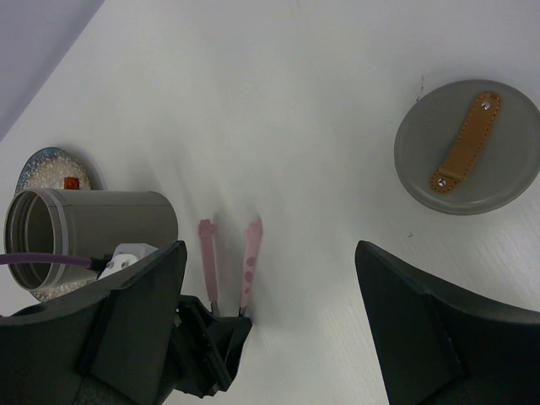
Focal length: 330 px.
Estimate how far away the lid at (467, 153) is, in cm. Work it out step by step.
Actual size ≈ 10.6 cm
Opposite edges: (467, 80), (467, 213)
Size in pixels = 213 - 80 = 133 px
Distance = focal length · actual size / size in pixels = 330 · 10.6 / 133 = 26.3 cm
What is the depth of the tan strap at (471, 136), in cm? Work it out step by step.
Actual size ≈ 8.2 cm
Opposite edges: (441, 192), (496, 93)
Size in pixels = √((496 - 441)² + (192 - 93)²) = 113 px
Distance = focal length · actual size / size in pixels = 330 · 8.2 / 113 = 23.9 cm
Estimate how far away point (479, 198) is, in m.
0.256
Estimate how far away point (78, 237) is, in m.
0.325
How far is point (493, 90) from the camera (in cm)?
24.9
